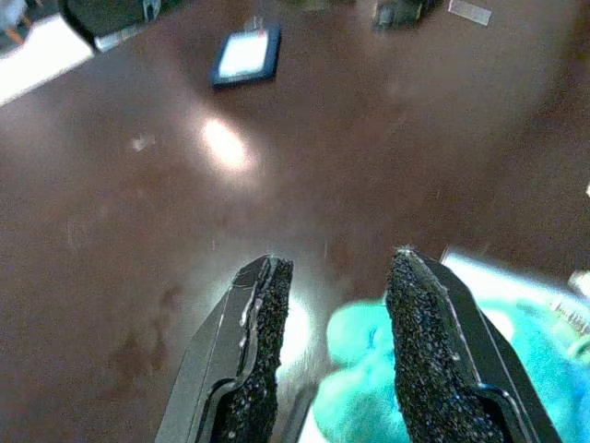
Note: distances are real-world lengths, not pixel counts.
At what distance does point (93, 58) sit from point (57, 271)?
40.7 cm

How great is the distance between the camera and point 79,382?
0.224m

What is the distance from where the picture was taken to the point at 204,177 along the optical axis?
12.36 inches

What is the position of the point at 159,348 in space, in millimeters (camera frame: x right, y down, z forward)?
(-82, 75, 224)

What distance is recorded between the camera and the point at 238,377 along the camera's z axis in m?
0.067

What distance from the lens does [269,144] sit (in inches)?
12.53

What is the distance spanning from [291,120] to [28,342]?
25.7 centimetres

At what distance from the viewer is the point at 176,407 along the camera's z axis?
0.065m

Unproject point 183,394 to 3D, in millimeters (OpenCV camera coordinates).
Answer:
(-20, 30, 67)

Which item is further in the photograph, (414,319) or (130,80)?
(130,80)

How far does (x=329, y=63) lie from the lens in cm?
37.8

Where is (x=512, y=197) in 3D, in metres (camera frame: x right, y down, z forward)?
(0.127, -0.015, 0.222)

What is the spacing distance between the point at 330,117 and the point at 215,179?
0.359ft

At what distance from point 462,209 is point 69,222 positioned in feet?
1.024

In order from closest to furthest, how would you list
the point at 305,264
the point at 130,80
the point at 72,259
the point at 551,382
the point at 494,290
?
1. the point at 551,382
2. the point at 494,290
3. the point at 305,264
4. the point at 72,259
5. the point at 130,80

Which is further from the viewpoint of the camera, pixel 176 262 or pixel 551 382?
pixel 176 262

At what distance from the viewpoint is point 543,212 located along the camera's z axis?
0.687 ft

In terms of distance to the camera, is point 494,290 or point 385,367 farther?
point 494,290

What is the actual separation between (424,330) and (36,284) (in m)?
0.307

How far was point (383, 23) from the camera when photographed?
0.393 meters

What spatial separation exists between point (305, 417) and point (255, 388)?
4.72 inches

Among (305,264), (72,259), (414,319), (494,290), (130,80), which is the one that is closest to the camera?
(414,319)

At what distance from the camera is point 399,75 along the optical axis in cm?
33.3
